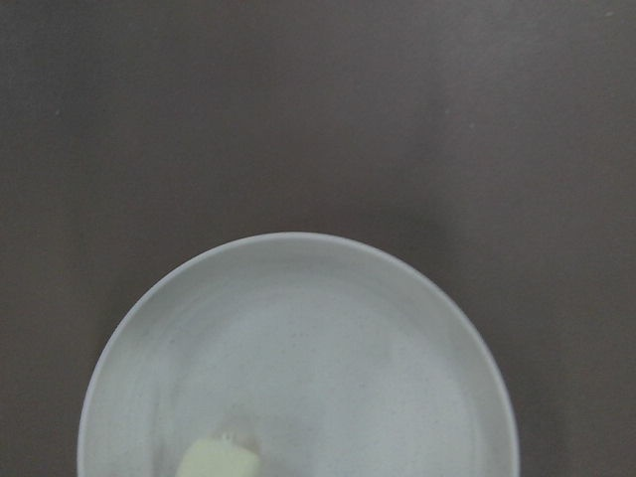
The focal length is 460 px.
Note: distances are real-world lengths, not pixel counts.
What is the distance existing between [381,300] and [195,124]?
13.6cm

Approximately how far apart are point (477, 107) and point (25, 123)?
0.811 ft

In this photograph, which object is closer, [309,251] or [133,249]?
[309,251]

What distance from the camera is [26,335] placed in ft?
0.81

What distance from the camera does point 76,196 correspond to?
251 mm

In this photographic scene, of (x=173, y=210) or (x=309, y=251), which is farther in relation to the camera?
(x=173, y=210)

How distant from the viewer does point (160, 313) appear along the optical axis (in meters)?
0.23

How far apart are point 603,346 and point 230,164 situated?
0.21 meters

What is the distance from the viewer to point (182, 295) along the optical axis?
0.23 metres

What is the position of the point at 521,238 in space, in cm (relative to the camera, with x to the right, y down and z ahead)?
(10.1, 0.1, 23.0)

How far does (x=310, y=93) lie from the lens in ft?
0.80

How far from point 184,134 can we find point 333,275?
112mm

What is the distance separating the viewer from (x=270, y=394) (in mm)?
230

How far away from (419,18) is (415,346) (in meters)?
0.17

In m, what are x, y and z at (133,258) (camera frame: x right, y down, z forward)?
(-0.099, 0.012, 0.246)

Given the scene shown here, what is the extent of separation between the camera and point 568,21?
23.5cm

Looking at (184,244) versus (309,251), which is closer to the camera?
(309,251)

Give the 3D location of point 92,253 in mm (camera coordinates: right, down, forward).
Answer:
(-122, 9, 248)

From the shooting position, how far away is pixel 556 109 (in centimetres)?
23.3

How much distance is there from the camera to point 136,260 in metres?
0.25

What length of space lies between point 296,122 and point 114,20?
0.394 ft
